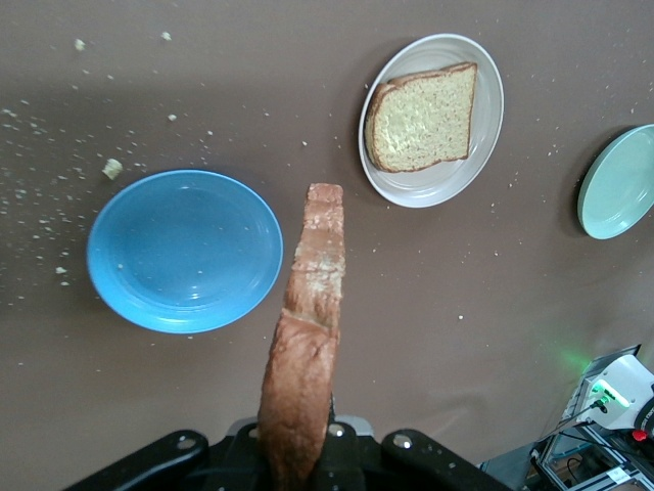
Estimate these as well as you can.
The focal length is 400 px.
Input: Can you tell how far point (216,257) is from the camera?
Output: 0.453 meters, roughly.
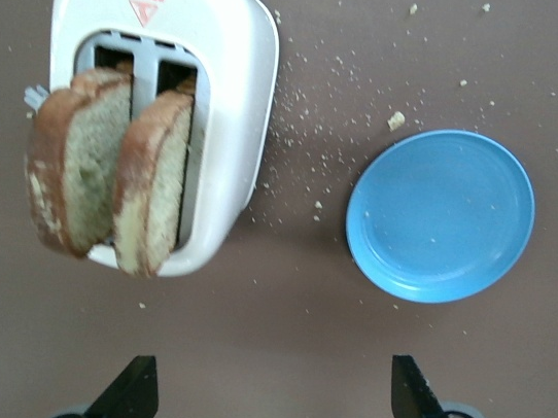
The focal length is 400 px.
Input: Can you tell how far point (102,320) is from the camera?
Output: 0.529 meters, roughly.
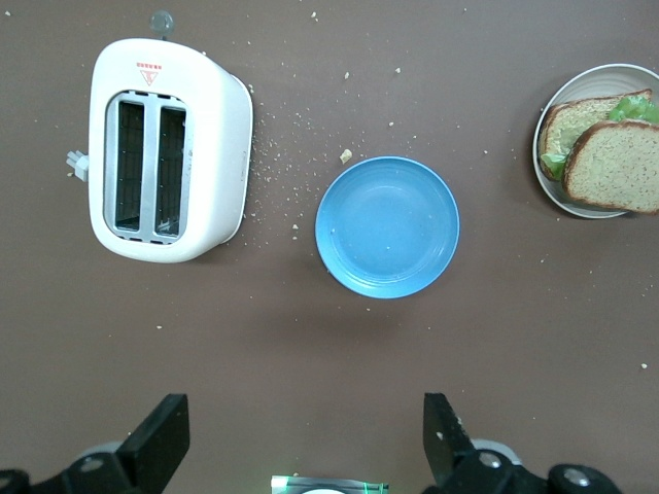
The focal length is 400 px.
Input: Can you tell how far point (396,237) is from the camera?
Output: 0.570 meters, roughly.
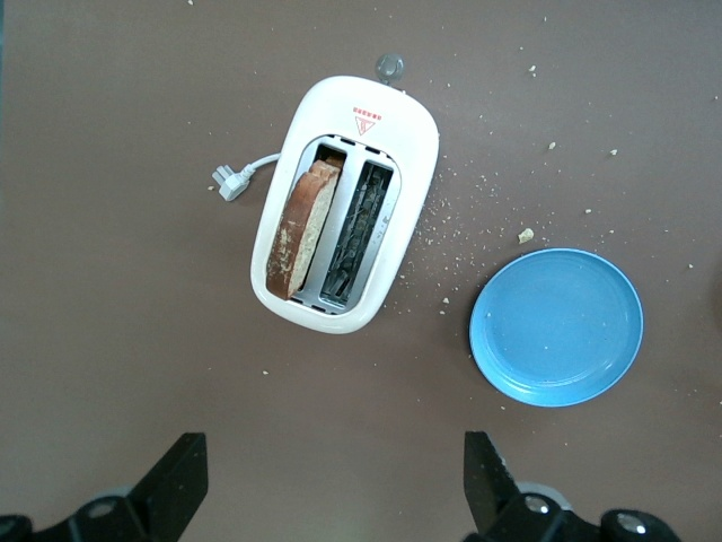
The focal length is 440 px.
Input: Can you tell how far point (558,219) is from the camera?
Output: 0.509 meters, roughly.
